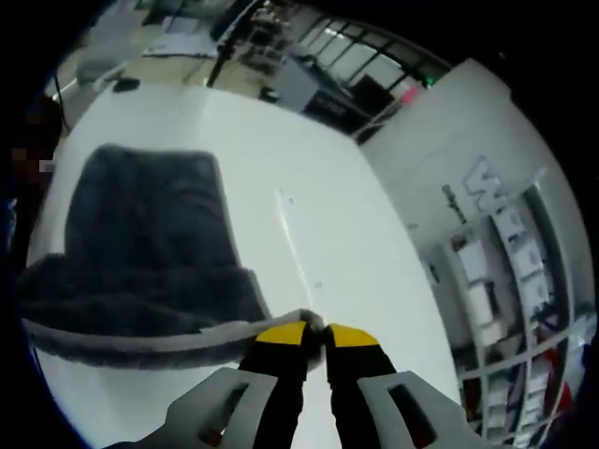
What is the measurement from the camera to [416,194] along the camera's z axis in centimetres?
224.2

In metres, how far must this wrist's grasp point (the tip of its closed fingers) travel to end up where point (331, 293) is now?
0.28

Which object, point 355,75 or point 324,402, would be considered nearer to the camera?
point 324,402

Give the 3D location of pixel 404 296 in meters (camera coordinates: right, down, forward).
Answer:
(0.293, 0.200, 0.563)

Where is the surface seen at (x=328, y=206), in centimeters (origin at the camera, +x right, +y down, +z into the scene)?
(4.2, -7.5, 53.4)

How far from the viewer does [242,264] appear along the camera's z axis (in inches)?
12.21

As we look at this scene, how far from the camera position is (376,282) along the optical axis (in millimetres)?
507

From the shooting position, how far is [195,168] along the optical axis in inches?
12.89

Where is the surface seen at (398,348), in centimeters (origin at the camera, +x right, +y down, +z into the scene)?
(22.9, 30.6, 43.2)

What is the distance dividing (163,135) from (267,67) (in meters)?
3.61

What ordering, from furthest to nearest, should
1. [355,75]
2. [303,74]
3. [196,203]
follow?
[355,75] → [303,74] → [196,203]

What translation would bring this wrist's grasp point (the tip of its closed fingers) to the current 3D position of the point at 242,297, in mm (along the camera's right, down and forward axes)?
(-117, 42, 152)

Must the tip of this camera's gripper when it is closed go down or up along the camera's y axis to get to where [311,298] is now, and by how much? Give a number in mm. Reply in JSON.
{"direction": "down", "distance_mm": 66}

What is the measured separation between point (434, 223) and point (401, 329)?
2082mm

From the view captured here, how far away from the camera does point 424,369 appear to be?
458 mm

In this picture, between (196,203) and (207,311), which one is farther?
(196,203)

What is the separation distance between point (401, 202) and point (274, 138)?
2252 millimetres

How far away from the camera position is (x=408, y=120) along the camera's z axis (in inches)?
80.67

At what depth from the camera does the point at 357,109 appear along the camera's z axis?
2.10m

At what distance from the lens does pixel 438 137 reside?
185.9 cm

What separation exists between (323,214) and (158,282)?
15.65 inches

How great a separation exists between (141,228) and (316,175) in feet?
1.58

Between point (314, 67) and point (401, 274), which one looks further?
point (314, 67)

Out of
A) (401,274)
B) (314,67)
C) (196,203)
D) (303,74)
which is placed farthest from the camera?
(314,67)

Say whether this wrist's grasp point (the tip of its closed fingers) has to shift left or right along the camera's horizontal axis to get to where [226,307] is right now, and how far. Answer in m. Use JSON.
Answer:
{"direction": "left", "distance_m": 0.135}

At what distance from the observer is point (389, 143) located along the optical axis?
2317 millimetres

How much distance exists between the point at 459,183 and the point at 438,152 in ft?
1.51
